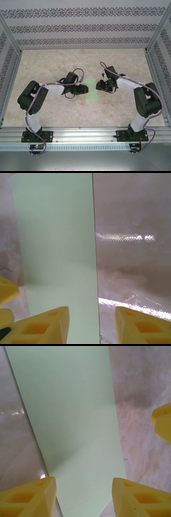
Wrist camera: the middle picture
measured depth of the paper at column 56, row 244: 13.7 centimeters.
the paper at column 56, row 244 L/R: Left.
